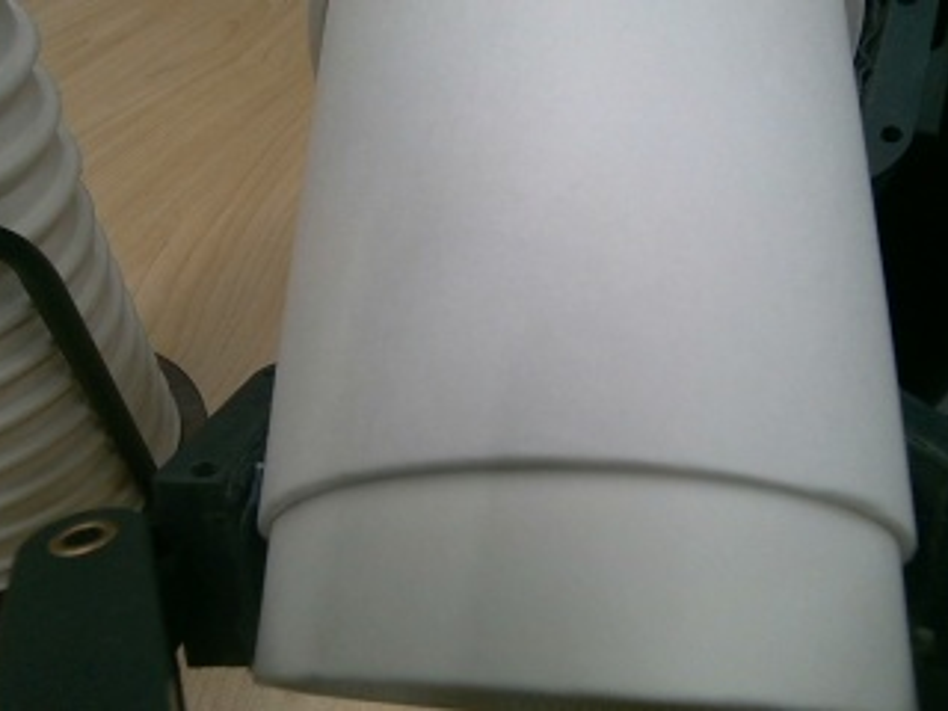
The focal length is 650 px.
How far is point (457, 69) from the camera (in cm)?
6.2
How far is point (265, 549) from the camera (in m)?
0.074
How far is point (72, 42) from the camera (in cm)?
40.3
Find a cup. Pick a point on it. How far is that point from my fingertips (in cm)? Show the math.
Where the fingertips would meet: at (544, 398), depth ≈ 11.4 cm
Cup: at (588, 297), depth ≈ 5.4 cm
Forward = object depth - fingertip depth = 5.4 - 11.4 = -6.0 cm
Right of the fingertips ≈ -0.1 cm
Down from the fingertips ≈ -1.2 cm
Distance = sqrt(forward^2 + right^2 + down^2) = sqrt((-6.0)^2 + (-0.1)^2 + (-1.2)^2) = 6.1 cm
